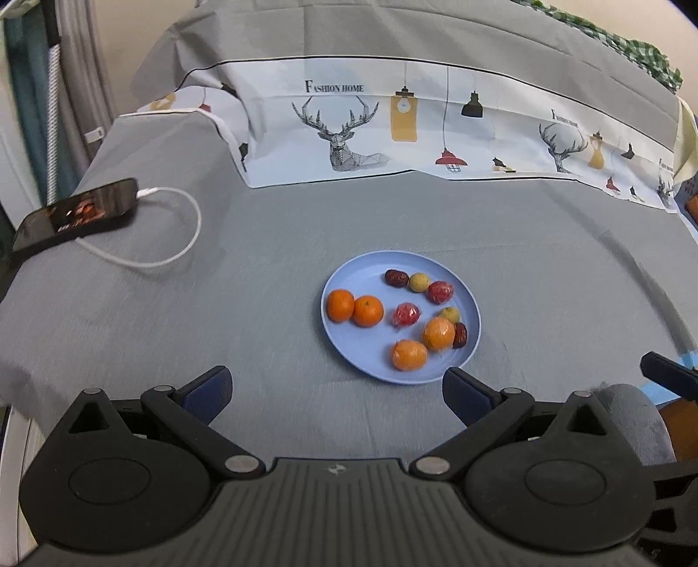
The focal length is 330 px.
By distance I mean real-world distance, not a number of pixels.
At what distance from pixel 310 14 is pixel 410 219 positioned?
487mm

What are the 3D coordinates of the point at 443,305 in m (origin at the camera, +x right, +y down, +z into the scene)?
(0.135, 0.021, 0.409)

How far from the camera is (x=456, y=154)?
67.0cm

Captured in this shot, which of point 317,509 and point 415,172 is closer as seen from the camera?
point 317,509

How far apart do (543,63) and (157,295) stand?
3.011 feet

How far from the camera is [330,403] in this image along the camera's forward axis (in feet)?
1.065

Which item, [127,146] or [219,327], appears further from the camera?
[127,146]

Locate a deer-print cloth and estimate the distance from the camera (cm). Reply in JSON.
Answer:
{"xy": [393, 127], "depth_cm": 65.2}

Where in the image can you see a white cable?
(199, 220)

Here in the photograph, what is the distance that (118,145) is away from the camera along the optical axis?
36.6 centimetres

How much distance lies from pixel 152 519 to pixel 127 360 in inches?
8.82

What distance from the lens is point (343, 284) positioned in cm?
41.6

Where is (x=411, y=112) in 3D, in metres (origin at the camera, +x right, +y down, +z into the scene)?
(0.159, -0.395, 0.634)

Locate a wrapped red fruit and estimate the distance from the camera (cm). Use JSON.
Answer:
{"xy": [407, 314], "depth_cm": 37.2}

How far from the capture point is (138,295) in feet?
0.825

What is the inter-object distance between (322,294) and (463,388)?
1.018 ft

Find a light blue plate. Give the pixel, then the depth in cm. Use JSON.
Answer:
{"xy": [362, 279], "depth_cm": 42.8}

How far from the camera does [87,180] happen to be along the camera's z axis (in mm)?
311

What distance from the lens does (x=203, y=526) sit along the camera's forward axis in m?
0.040

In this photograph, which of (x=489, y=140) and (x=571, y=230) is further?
(x=489, y=140)

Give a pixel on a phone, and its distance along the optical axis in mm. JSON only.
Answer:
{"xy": [74, 214], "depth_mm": 244}

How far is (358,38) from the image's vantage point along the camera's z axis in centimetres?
52.6
